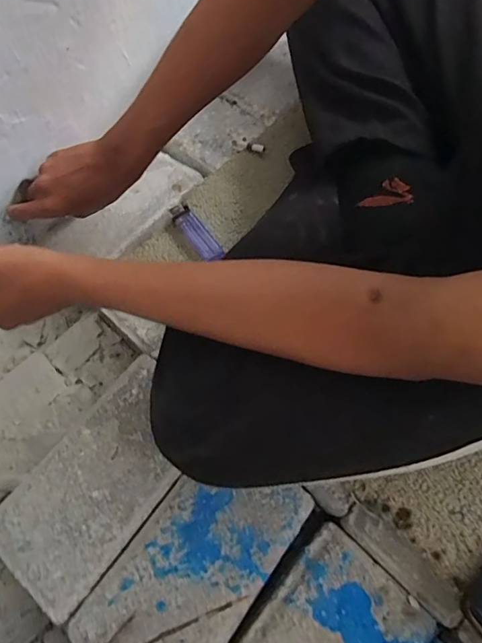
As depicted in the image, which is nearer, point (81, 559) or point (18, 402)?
point (81, 559)

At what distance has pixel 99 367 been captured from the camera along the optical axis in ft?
1.66

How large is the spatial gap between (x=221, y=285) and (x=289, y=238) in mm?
103

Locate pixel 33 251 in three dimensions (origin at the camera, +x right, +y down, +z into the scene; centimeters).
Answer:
(-15.9, -5.6, 32.2)

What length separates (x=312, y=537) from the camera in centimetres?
42.5

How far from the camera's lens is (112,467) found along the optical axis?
1.363 feet

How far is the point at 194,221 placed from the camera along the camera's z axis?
1.622ft

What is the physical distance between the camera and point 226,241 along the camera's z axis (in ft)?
1.64

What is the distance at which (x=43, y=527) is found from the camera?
0.39m

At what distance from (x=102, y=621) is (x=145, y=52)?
55.2 cm

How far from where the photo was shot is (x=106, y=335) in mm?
520

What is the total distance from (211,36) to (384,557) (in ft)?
1.53

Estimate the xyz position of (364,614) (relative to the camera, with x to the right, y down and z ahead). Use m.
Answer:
(0.093, 0.227, 0.402)

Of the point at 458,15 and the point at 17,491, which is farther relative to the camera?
the point at 458,15

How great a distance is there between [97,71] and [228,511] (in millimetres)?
451

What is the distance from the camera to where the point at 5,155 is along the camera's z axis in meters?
0.41

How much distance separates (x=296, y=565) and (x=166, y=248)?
0.32 meters

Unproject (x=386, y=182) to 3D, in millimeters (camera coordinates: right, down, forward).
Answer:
(128, -131, 416)

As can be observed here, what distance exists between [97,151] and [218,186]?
15.7cm

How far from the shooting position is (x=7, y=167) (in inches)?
16.56
